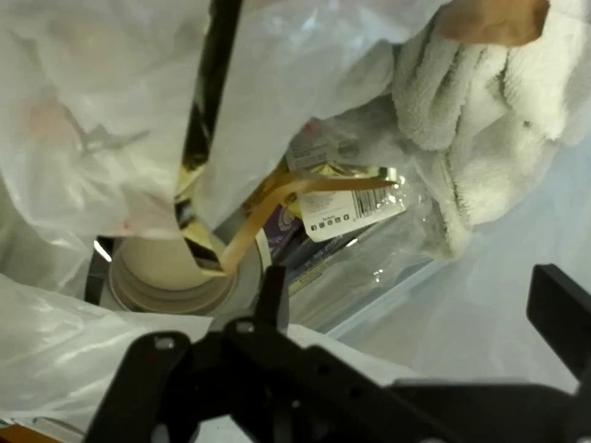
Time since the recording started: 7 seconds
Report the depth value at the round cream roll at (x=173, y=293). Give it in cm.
24.6 centimetres
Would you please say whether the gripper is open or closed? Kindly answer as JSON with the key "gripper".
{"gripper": "open"}
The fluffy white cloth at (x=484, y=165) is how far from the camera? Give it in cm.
24.6 centimetres
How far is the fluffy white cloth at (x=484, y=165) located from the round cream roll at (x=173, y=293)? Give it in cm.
18.3 centimetres
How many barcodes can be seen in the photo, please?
One barcode
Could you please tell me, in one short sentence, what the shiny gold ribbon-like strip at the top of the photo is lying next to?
The shiny gold strip is lying next to translucent white plastic.
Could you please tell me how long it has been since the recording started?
7 seconds
